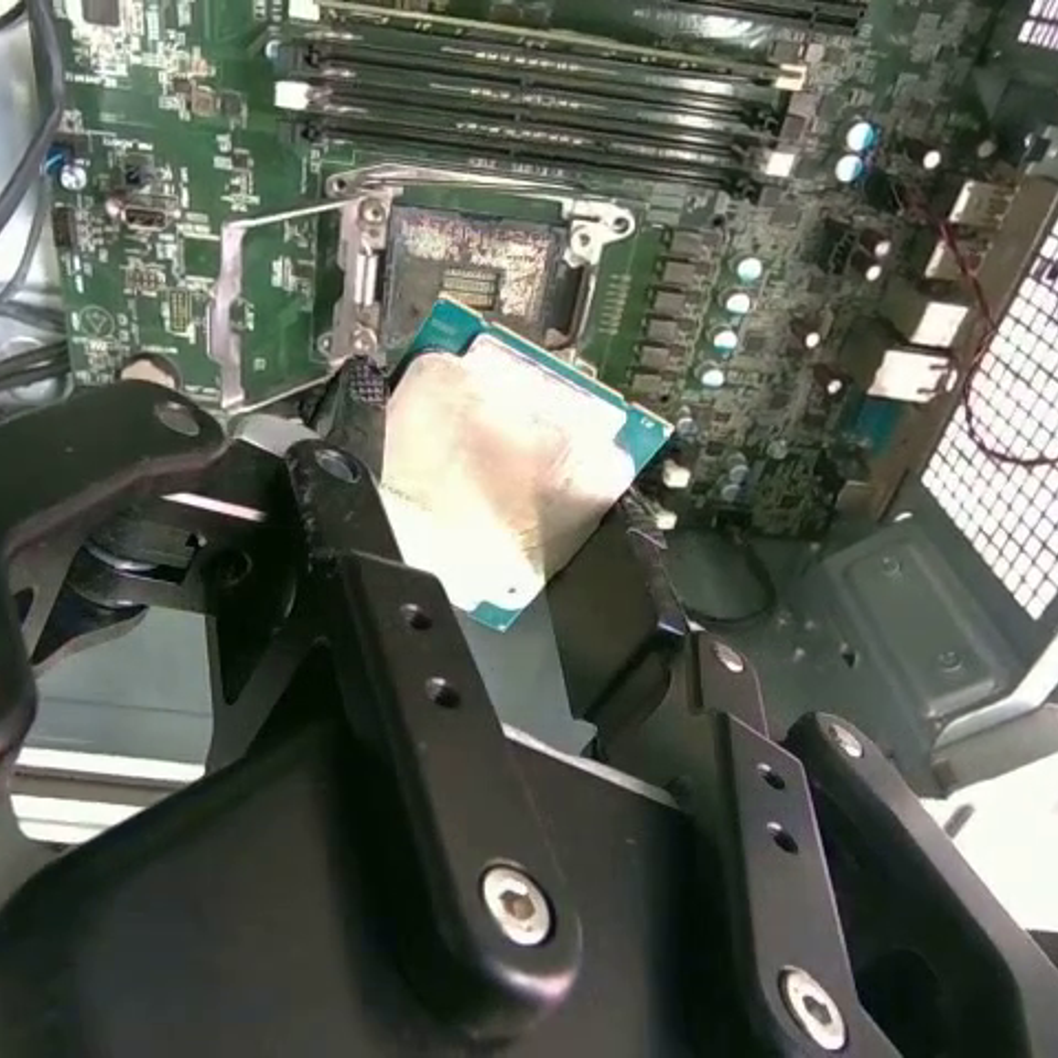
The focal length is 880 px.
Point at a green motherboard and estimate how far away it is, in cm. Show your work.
Pixel: (660, 186)
Edge pixels: (65, 267), (944, 267)
Size in pixels = 944 − 65 = 879 px
Actual size ≈ 29.5 cm
Depth = focal length × actual size ÷ size in pixels = 880 × 29.5 ÷ 879 = 29.5 cm
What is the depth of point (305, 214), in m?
0.291
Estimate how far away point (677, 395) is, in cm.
32.7
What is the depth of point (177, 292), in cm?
30.8
